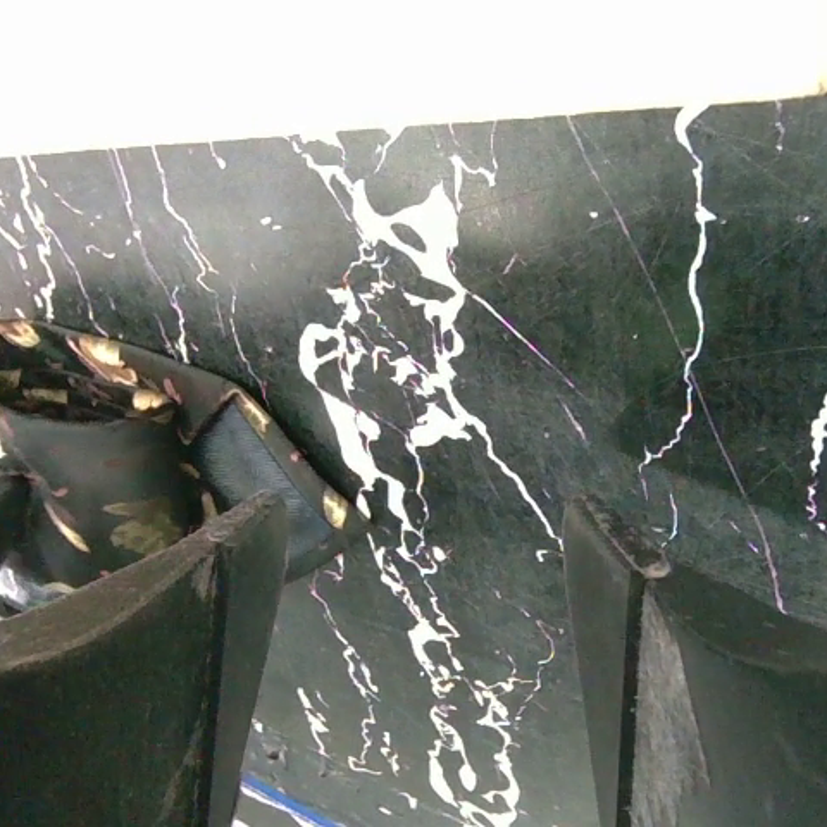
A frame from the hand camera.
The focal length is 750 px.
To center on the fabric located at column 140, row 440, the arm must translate left.
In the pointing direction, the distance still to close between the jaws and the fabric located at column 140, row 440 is 2.3 in.
